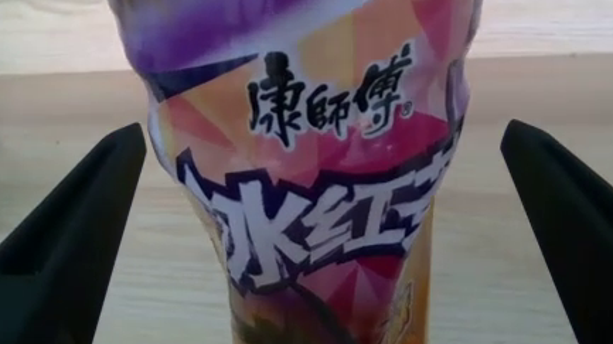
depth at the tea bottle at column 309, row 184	6.5 cm
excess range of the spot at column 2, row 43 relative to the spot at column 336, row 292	46.4 cm
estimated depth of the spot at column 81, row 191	9.4 cm
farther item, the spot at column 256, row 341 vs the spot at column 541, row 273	the spot at column 541, row 273
